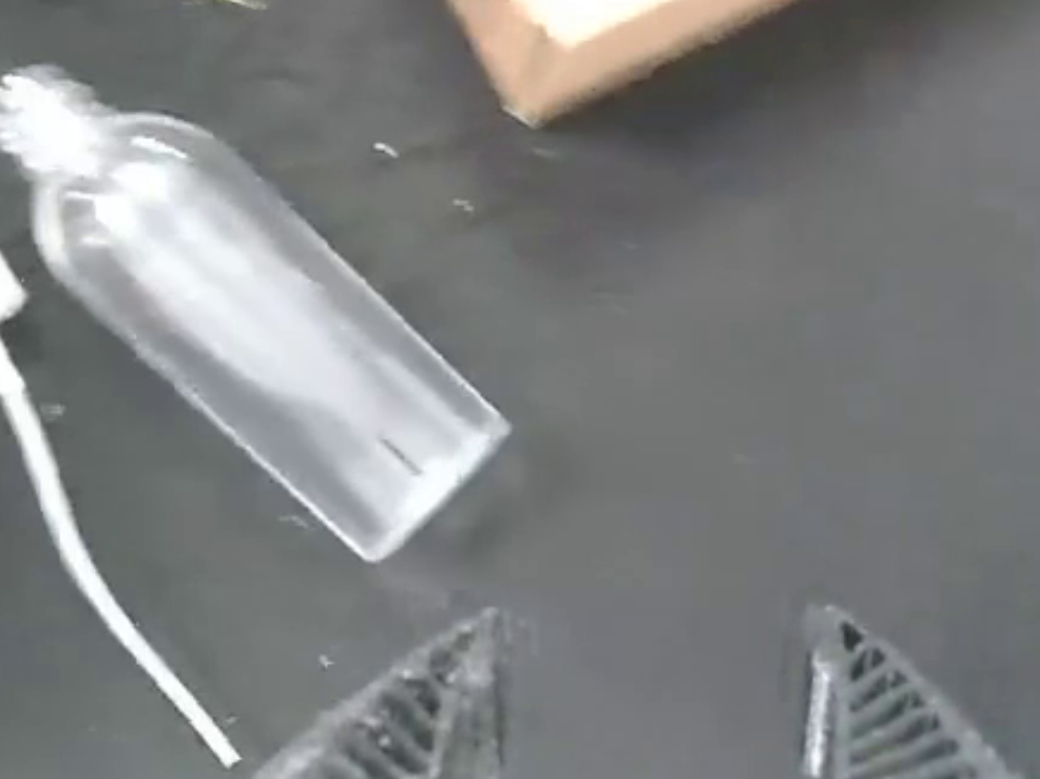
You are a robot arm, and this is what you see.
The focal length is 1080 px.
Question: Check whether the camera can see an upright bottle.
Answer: no

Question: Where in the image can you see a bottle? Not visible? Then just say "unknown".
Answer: (254, 307)

